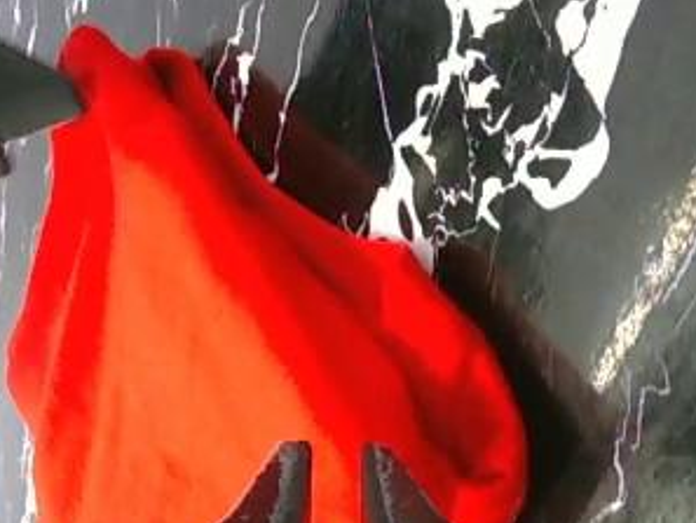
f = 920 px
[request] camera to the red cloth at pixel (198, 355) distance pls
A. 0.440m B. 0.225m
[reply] B
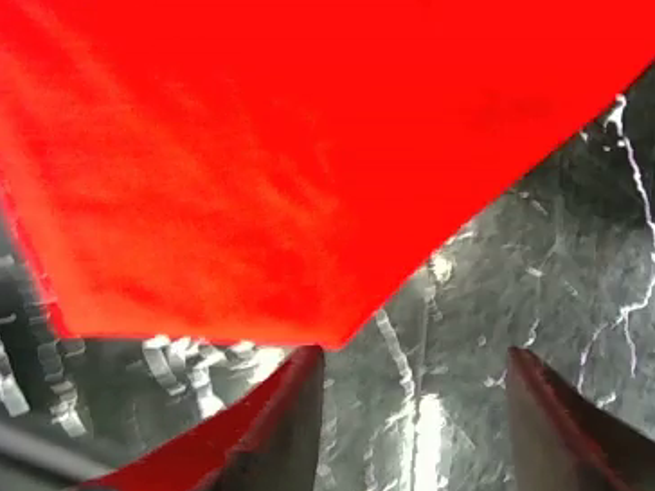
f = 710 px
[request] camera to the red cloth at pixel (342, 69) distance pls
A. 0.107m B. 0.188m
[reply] B
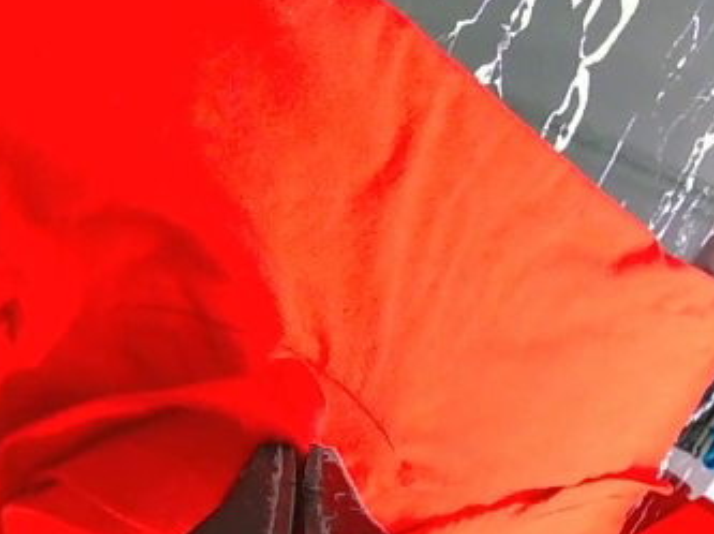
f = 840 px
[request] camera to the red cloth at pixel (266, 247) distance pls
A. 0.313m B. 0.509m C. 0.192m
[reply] C
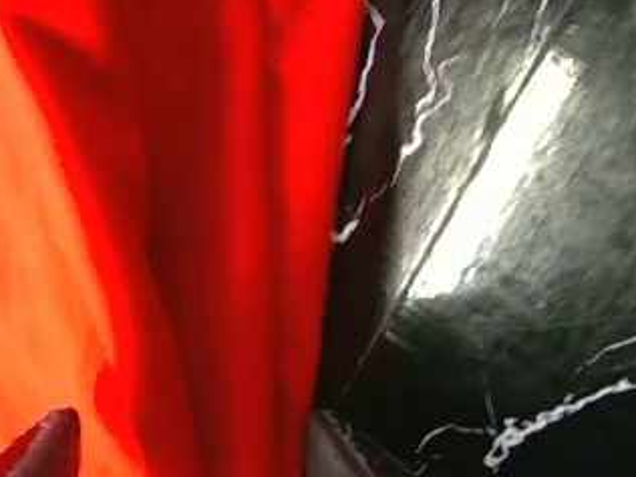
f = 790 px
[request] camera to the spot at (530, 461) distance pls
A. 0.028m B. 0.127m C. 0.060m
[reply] B
